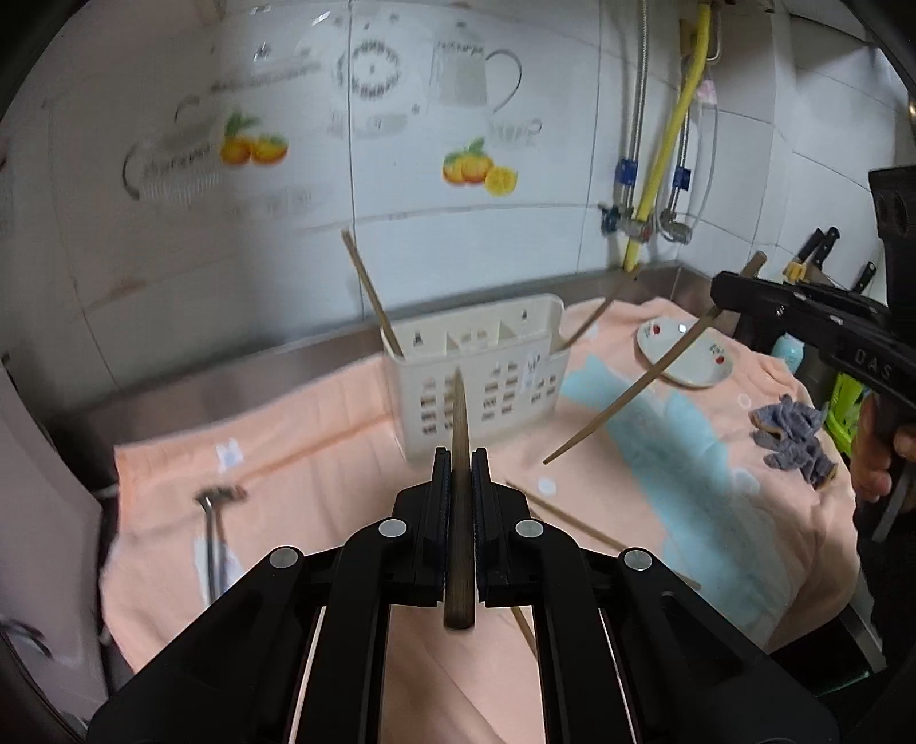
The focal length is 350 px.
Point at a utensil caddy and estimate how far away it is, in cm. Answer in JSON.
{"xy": [481, 372], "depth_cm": 31.2}
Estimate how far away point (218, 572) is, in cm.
23.6
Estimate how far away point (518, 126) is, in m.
0.34
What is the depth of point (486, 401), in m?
0.34
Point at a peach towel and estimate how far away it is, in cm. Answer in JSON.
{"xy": [687, 515], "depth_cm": 30.4}
